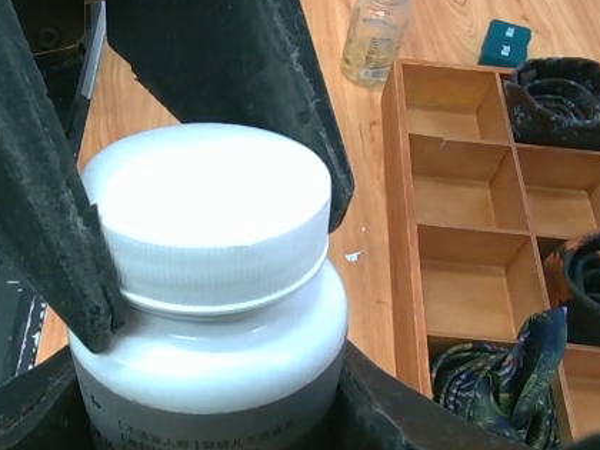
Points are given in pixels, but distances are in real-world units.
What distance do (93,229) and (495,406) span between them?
0.291 metres

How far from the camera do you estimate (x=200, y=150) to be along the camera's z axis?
0.089 m

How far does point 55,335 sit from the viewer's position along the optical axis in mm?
368

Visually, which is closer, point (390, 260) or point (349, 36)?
point (390, 260)

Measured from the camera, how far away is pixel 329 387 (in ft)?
0.317

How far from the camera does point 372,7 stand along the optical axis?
490 mm

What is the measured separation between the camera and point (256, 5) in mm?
91

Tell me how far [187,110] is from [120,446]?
0.220 feet

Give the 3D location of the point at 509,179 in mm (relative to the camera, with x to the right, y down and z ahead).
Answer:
(160, -34, 450)

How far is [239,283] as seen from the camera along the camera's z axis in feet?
0.242

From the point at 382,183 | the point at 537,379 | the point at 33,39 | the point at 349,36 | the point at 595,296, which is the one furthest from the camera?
the point at 349,36

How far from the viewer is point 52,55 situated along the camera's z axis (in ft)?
0.427

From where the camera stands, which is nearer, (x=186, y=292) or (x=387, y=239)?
(x=186, y=292)

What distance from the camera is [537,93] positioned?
498 millimetres

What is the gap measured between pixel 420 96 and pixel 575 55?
0.197 meters

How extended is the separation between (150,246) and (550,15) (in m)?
0.677

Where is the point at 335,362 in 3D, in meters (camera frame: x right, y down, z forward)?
(0.006, 0.023, 0.094)

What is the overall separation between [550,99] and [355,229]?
0.672 ft

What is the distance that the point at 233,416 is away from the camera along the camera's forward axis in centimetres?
8.3

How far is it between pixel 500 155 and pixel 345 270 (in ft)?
0.513

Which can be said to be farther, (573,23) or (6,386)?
(573,23)

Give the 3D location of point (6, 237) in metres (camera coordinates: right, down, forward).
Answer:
(-0.047, 0.002, 0.085)

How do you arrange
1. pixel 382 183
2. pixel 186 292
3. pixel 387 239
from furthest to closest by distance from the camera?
pixel 382 183 → pixel 387 239 → pixel 186 292
